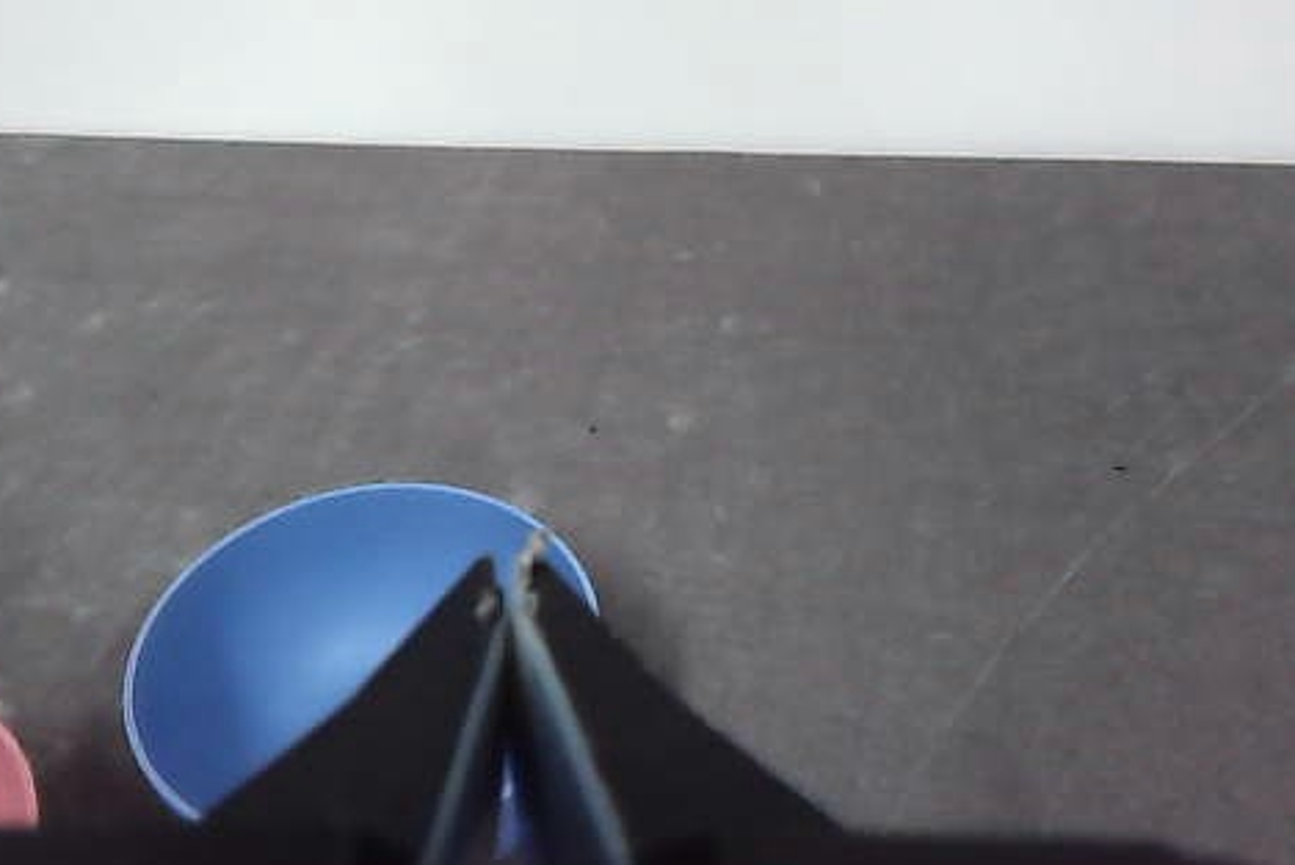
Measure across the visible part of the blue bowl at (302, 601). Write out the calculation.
Actual span ≈ 13.3 cm
Edge pixels: (131, 740), (454, 489)
Apparent span = √((454 − 131)² + (740 − 489)²) = 409 px
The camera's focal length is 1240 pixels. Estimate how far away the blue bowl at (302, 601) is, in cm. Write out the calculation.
Distance from the camera = focal length × actual span ÷ apparent span = 1240 × 13.3 ÷ 409 = 40.3 cm
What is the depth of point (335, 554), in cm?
44.8
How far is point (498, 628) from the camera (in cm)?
11.2
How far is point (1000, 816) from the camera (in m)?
0.403
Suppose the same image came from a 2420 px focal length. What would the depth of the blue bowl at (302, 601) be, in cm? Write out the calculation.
Distance from the camera = focal length × actual span ÷ apparent span = 2420 × 13.3 ÷ 409 = 78.7 cm
